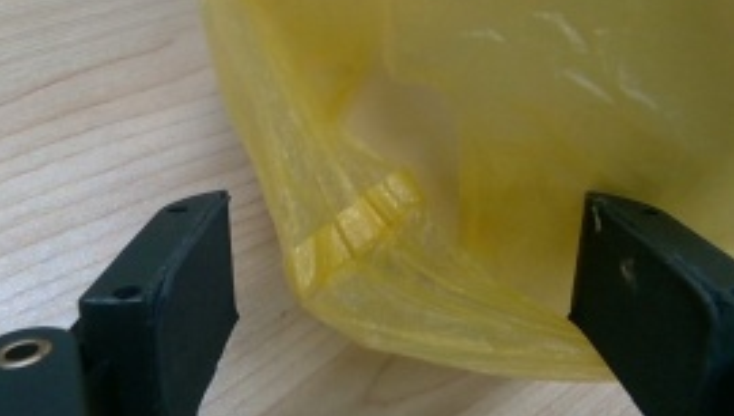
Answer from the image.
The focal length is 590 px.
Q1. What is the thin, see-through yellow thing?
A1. a plastic bag

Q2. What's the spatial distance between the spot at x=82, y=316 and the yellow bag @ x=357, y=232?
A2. 65 mm

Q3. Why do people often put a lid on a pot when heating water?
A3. The lid traps heat so the water boils faster.

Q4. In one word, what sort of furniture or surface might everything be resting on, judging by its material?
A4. wood

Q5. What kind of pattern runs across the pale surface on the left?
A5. light wood grain

